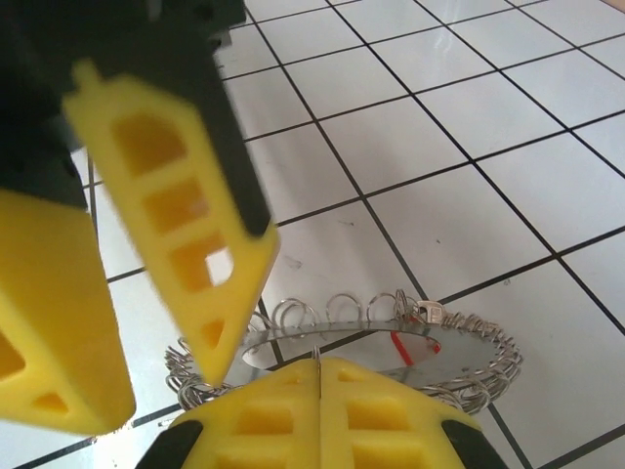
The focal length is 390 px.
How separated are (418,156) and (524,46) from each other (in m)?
0.219

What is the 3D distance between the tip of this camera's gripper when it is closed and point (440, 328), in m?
0.163

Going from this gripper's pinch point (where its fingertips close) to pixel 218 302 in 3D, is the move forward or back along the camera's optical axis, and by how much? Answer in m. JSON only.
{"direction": "back", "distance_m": 0.017}

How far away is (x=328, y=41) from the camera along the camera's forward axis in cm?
43.2

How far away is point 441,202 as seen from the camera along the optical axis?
29.4 centimetres

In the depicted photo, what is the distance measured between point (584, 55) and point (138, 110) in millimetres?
491

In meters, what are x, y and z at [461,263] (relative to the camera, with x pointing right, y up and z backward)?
(0.102, -0.017, -0.264)

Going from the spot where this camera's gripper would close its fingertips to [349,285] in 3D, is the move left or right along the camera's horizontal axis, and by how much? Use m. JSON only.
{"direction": "right", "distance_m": 0.022}

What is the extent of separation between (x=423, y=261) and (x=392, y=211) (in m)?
0.047

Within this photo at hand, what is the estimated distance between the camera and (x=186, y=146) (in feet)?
0.224

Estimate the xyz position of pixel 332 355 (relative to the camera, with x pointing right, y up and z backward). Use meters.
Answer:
(0.012, -0.070, -0.230)

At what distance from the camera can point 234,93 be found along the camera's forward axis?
15.07 inches

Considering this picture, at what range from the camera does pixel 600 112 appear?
0.347 meters

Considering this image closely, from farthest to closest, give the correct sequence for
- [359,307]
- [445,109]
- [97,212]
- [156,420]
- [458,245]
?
[445,109], [97,212], [458,245], [359,307], [156,420]

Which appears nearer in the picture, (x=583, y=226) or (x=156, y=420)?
(x=156, y=420)

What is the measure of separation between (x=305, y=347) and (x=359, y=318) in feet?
0.128

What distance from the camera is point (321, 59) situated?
41.2cm

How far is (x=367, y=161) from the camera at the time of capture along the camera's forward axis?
32.2 cm

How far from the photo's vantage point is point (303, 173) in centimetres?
31.6

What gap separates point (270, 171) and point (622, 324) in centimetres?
26.3

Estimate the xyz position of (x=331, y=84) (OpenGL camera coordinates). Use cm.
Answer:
(1.9, 15.4, -38.5)

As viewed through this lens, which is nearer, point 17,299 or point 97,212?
point 17,299

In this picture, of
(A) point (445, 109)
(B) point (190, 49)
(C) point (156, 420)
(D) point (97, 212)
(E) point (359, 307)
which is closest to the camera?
(B) point (190, 49)

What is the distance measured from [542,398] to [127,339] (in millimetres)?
247

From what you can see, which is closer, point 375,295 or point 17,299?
point 17,299

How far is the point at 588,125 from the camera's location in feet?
1.111

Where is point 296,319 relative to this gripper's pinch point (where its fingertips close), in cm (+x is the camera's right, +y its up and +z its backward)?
(-1.2, -1.7, -15.1)
